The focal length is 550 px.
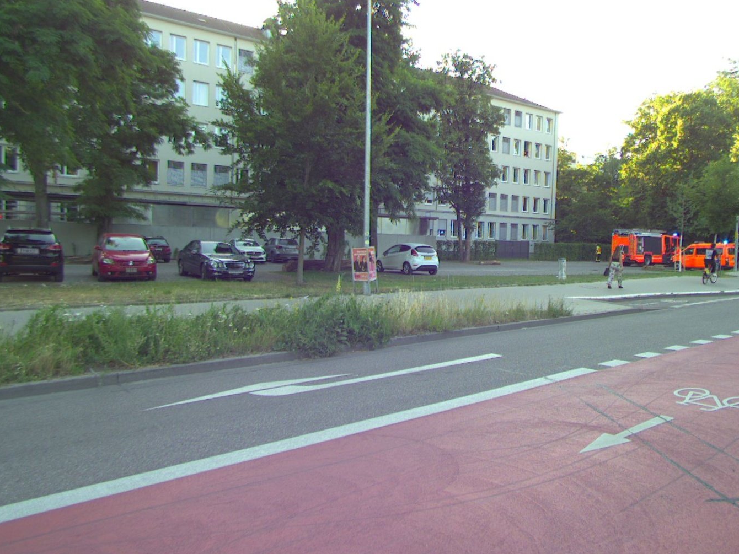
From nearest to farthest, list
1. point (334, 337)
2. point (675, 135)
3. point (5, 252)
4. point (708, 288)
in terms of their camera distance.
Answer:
point (334, 337) < point (5, 252) < point (708, 288) < point (675, 135)

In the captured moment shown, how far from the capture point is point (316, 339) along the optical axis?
8073mm

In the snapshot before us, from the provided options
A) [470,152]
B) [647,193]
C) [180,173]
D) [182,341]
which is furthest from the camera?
[647,193]

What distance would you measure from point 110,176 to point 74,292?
19376 millimetres

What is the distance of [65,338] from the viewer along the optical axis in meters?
7.02

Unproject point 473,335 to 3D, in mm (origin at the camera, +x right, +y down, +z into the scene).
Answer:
(1865, 1009, 9733)

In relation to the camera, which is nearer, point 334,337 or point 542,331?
point 334,337

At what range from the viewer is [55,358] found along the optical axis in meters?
6.66

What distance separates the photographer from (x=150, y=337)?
7301mm

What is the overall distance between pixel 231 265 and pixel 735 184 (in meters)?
26.6

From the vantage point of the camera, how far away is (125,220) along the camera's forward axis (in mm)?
34282

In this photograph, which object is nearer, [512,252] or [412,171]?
[412,171]

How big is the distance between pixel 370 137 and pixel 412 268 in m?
10.1

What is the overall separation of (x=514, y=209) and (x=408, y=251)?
41.0 m

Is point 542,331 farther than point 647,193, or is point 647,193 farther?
point 647,193

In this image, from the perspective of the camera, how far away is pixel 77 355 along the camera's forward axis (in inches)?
272

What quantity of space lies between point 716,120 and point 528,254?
77.6 feet

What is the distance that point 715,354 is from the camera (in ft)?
25.3

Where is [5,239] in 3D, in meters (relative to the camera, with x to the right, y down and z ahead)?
(-10.71, -1.08, 16.87)

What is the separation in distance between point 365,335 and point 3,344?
470 centimetres

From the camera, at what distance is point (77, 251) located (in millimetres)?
32850

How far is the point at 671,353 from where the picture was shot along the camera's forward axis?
7988mm

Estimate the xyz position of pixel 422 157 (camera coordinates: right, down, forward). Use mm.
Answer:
(2173, -4682, 21972)
